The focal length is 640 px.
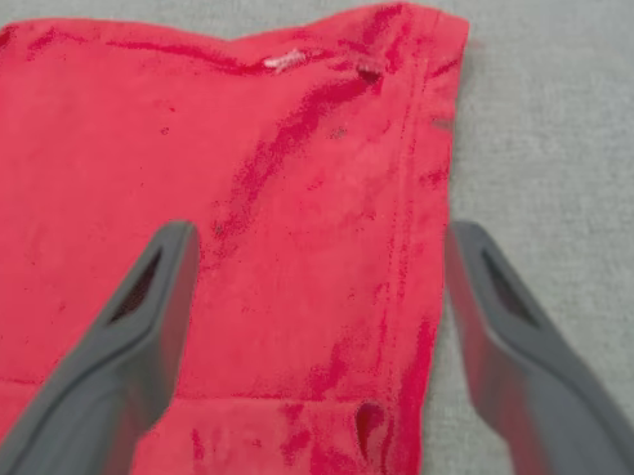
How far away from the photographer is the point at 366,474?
0.149 m

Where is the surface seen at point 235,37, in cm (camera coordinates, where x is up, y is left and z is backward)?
(9.1, 3.7, -27.9)

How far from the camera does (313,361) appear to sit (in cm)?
17.6

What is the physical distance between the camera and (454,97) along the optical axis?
0.230 m

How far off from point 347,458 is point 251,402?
30 millimetres

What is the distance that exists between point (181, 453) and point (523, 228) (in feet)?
0.394

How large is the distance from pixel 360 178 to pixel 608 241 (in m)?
0.080

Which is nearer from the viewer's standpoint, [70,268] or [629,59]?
[70,268]

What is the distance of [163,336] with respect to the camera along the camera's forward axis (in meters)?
0.084

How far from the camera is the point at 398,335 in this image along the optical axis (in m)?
0.176

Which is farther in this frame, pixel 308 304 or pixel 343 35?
pixel 343 35

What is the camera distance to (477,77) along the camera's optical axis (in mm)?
243

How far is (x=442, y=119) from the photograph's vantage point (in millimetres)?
222

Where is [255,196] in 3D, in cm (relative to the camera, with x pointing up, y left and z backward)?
(1.5, 2.1, -21.3)

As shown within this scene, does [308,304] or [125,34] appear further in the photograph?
[125,34]

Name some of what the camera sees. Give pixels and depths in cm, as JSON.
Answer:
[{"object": "red cloth", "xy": [68, 134], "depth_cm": 24.7}]

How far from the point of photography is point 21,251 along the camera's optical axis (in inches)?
8.34

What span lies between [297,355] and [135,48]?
0.557ft
